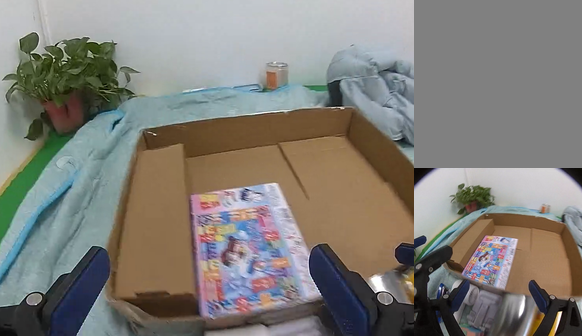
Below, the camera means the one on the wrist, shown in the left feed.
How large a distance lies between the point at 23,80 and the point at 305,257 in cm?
87.0

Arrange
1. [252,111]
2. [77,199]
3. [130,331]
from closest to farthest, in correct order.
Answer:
[130,331], [77,199], [252,111]

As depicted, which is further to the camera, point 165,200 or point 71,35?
point 71,35

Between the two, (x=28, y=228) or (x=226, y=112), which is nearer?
(x=28, y=228)

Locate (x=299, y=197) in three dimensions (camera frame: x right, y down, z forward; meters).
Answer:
(0.149, 0.047, 0.366)

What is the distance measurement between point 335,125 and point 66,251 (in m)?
0.576

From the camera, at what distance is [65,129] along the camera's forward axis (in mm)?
752

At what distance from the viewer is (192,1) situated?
28.52 inches

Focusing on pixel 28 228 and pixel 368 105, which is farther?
pixel 368 105

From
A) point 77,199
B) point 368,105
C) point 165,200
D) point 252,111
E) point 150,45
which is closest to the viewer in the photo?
point 165,200

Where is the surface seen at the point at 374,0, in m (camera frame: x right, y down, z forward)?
(0.748, -0.766, 0.687)

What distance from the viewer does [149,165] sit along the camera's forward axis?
374 millimetres

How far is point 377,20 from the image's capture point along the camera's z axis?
0.744m

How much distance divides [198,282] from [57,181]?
1.220 feet

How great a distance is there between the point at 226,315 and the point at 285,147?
377 mm

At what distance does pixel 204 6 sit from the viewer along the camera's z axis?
0.738 m

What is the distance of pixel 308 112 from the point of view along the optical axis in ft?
1.497

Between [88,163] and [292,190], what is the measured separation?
0.410 meters

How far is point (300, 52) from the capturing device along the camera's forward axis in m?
0.853

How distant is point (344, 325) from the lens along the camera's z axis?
0.064 metres

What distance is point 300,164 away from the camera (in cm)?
43.0

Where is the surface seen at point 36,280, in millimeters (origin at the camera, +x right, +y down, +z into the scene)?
(-242, 157, 250)

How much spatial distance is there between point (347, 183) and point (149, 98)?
664 millimetres
